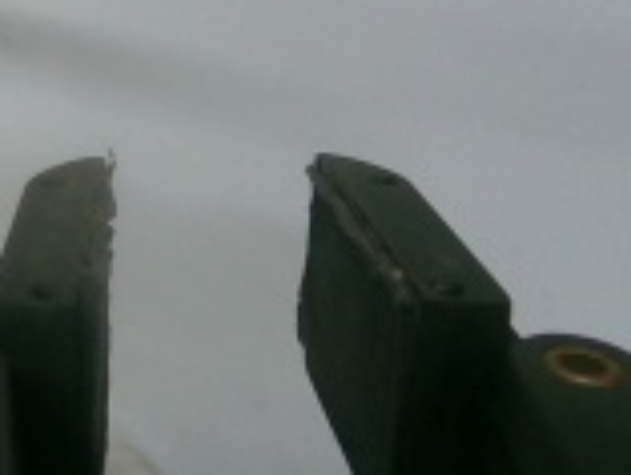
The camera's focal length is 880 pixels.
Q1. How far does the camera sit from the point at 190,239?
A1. 22.1 centimeters

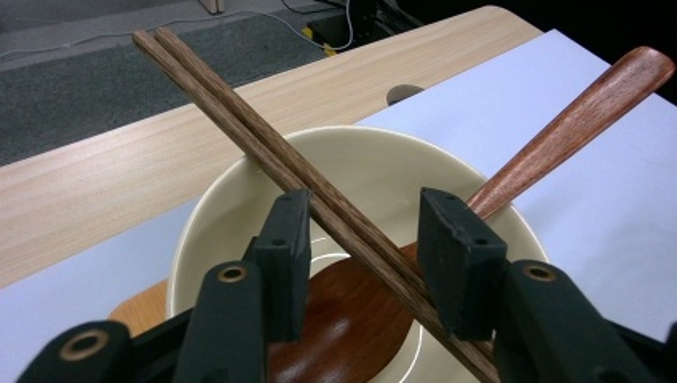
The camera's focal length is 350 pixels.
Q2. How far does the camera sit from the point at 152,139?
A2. 22.7 centimeters

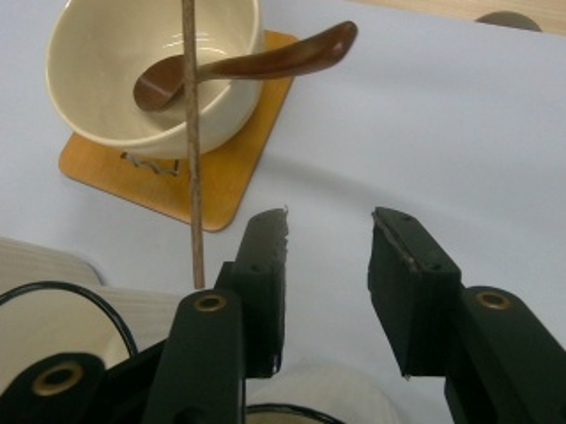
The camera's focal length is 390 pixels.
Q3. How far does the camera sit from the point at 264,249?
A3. 8.3 centimeters

